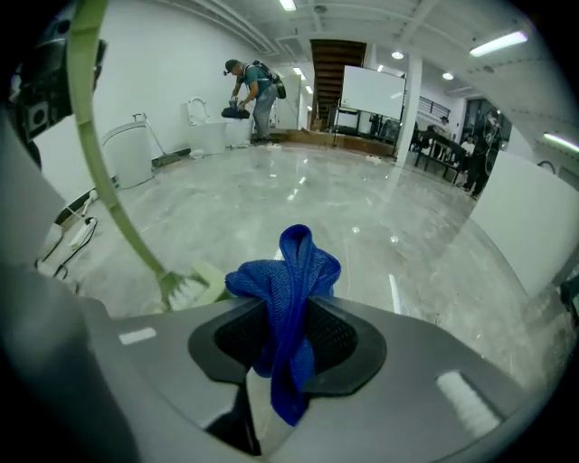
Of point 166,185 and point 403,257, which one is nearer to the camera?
point 403,257

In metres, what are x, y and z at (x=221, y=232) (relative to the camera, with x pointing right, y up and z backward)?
(-0.180, -0.021, -0.337)

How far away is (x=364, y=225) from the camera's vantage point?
1.261 feet

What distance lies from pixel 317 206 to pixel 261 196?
0.211 metres

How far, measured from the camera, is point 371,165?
4.196 ft

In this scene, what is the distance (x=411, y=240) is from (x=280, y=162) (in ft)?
3.178

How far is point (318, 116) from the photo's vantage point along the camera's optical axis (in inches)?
151.11

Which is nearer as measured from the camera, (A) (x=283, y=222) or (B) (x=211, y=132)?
(A) (x=283, y=222)

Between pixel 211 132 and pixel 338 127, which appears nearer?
pixel 211 132

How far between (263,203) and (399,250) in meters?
0.438

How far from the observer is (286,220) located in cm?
39.3

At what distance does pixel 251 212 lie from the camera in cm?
42.1

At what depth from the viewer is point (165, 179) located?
0.742 meters

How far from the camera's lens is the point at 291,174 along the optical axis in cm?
75.1

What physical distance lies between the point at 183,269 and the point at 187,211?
0.877 feet

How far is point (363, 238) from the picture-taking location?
0.339 meters

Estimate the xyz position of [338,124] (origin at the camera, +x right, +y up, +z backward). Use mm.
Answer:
(1312, 2676, -3028)
